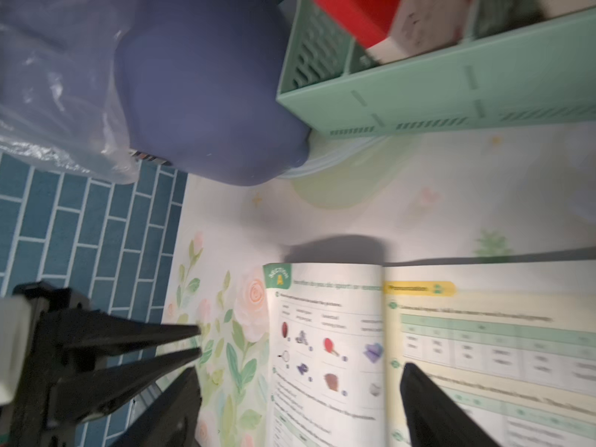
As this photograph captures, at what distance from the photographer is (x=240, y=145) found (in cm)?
26.5

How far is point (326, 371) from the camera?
8.92 inches

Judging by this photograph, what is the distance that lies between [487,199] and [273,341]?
9.55 inches

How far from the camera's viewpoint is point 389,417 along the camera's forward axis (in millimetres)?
210

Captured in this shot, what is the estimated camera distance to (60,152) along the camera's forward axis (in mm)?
192

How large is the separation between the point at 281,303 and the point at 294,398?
88mm

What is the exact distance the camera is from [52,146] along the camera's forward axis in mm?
188

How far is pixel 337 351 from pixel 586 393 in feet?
0.50

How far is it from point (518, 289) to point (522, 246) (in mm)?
28

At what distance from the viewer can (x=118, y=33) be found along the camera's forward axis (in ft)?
0.52

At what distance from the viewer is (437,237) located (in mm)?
213

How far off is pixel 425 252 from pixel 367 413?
13.5 centimetres

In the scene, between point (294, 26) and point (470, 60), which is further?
point (294, 26)

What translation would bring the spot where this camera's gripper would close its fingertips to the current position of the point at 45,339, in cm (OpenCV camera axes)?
(-13.3, 0.6, 3.5)

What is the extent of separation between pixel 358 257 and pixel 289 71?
18.3 cm

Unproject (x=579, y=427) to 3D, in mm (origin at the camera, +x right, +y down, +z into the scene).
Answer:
(162, 109, 146)

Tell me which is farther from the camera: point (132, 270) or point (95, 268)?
point (132, 270)

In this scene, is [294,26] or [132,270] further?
[132,270]

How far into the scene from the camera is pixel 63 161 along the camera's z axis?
0.653ft

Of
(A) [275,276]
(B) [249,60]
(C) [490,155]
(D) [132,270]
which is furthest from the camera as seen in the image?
(D) [132,270]

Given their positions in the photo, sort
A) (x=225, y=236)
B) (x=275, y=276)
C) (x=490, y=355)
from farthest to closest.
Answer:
1. (x=225, y=236)
2. (x=275, y=276)
3. (x=490, y=355)

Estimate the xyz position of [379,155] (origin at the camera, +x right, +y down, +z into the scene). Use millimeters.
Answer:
(84, -65, 262)

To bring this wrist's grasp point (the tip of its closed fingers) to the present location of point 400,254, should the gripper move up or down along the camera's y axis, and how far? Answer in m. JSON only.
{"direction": "up", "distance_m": 0.026}

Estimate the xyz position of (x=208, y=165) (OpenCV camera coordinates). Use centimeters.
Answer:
(-10.1, -6.0, 28.1)

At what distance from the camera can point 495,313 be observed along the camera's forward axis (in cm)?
17.9

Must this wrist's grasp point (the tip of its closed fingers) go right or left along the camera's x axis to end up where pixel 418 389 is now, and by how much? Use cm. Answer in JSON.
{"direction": "right", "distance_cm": 4.0}

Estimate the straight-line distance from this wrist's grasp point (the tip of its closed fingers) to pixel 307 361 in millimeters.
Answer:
167
